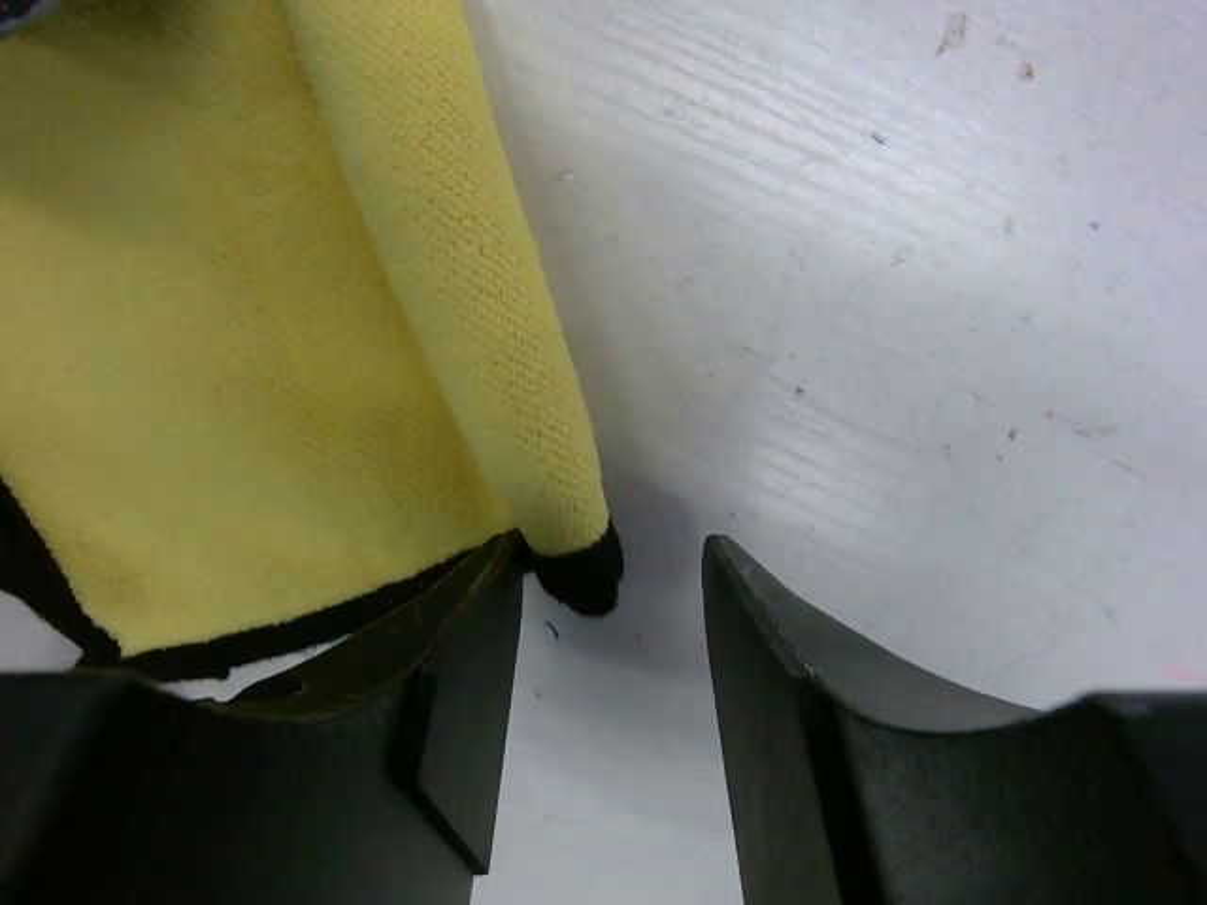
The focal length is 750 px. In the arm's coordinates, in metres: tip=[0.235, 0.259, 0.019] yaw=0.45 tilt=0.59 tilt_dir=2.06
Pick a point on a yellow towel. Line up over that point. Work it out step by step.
Yellow towel: at (287, 372)
Where the gripper would land: (612, 549)
Offset right in the image ≈ -0.065 m
Offset up in the image ≈ 0.035 m
Image right, in the arm's axes = (cos(yaw), sin(yaw)) = (cos(0.45), sin(0.45)) = (0.900, 0.435)
Image up, in the arm's axes = (-sin(yaw), cos(yaw)) = (-0.435, 0.900)
Move = offset right × image right + offset up × image up = -0.065 × (0.900, 0.435) + 0.035 × (-0.435, 0.900) = (-0.074, 0.003) m
Goal = tip + move = (0.235, 0.259) + (-0.074, 0.003) = (0.161, 0.262) m
Distance to move = √((-0.074)² + 0.003²) = 0.074 m
Lined up before the move (within 0.02 m)? 0.074 ≥ 0.02, so no
